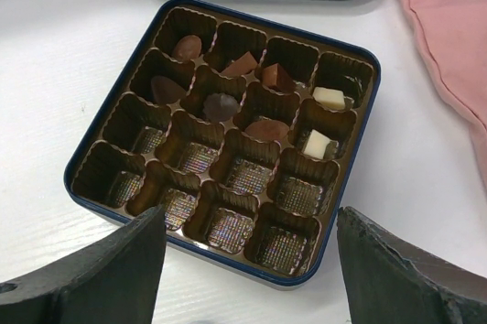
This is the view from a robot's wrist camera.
the tray at column 246, row 195 or the chocolate at column 187, row 49 farther away ... chocolate
the tray at column 246, row 195 width (real) (m) ... 0.182
